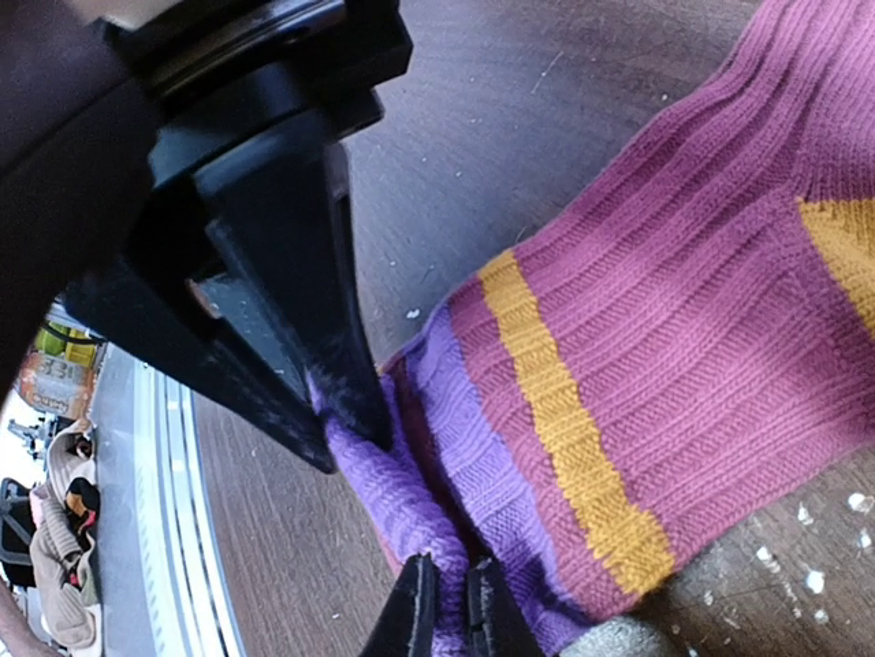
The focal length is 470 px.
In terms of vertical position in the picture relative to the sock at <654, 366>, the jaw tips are further down.
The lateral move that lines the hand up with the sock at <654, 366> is 1.4 inches right.
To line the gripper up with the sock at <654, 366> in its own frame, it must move 1.9 inches up.
